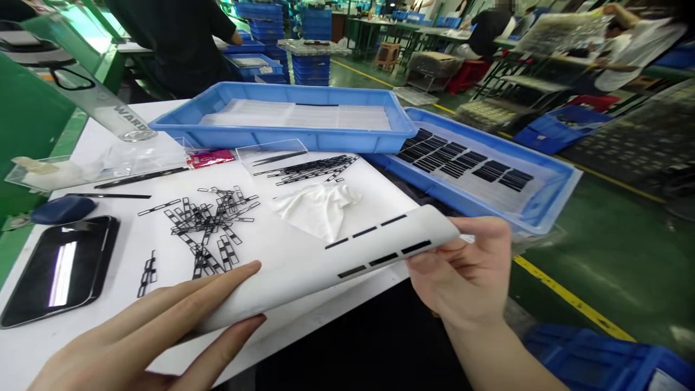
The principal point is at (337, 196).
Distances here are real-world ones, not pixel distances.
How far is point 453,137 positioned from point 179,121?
0.820 metres

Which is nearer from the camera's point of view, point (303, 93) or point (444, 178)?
point (444, 178)

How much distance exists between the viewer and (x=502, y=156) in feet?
1.801

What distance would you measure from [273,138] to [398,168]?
12.60 inches

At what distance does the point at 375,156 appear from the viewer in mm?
488

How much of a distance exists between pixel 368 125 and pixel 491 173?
41.8 centimetres

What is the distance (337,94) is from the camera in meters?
0.563

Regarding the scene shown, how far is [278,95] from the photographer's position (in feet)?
1.873

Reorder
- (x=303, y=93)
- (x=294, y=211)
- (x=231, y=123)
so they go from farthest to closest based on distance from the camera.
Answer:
(x=303, y=93)
(x=231, y=123)
(x=294, y=211)

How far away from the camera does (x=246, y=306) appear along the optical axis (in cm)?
11.6

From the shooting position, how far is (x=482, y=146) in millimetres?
573

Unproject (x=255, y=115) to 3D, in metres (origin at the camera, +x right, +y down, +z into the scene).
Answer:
(-0.240, -0.316, 0.505)

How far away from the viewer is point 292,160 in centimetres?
39.4

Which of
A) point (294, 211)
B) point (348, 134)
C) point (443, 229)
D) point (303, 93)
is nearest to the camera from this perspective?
point (443, 229)

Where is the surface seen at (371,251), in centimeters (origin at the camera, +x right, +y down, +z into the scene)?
(2.2, 4.7, 11.0)

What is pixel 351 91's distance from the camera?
55.7 centimetres

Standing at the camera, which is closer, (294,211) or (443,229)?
(443,229)

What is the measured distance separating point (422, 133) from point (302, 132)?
0.492 m

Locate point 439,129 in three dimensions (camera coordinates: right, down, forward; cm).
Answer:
(37.5, -32.5, 63.4)

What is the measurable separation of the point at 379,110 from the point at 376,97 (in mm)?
53

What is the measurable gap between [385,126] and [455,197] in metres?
0.316

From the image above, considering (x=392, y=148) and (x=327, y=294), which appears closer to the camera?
(x=327, y=294)

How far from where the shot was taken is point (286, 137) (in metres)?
0.376
